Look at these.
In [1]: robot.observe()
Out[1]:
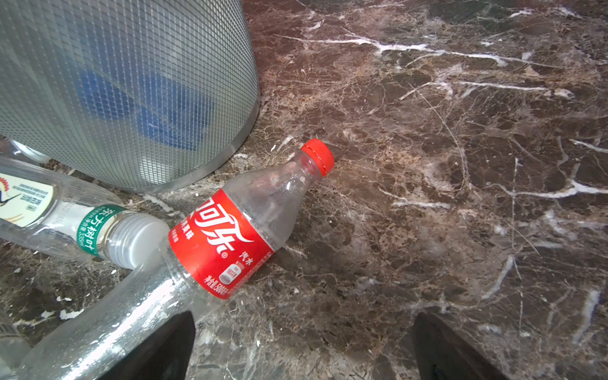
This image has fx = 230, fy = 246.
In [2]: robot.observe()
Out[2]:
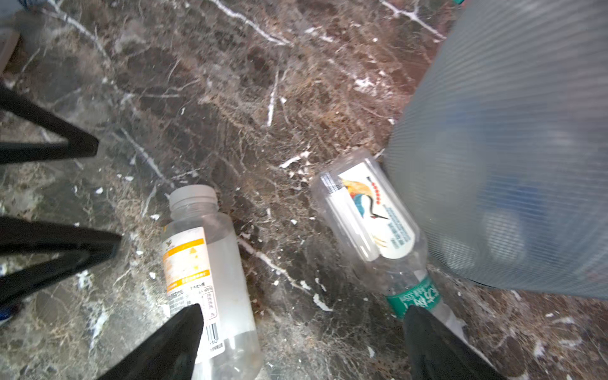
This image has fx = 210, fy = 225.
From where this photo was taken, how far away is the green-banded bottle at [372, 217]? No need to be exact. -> 7 in
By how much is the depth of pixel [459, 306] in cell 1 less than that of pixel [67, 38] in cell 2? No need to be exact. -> 5 in
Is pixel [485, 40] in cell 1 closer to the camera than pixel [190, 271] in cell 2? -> no
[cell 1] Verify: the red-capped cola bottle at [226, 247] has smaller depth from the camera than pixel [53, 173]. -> yes
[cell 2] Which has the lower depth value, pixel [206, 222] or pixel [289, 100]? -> pixel [206, 222]
